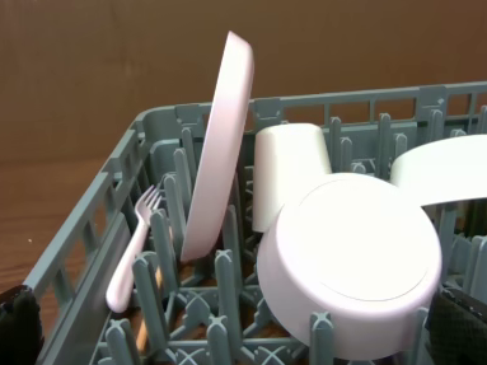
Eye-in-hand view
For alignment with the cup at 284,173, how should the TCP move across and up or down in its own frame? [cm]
Right: 3.7 centimetres and down: 7.2 centimetres.
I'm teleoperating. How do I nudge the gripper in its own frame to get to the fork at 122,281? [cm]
Left: 9.0 centimetres, down: 15.3 centimetres and forward: 18.4 centimetres.
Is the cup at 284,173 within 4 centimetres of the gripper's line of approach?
No.
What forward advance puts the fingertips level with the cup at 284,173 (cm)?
21.5 centimetres.
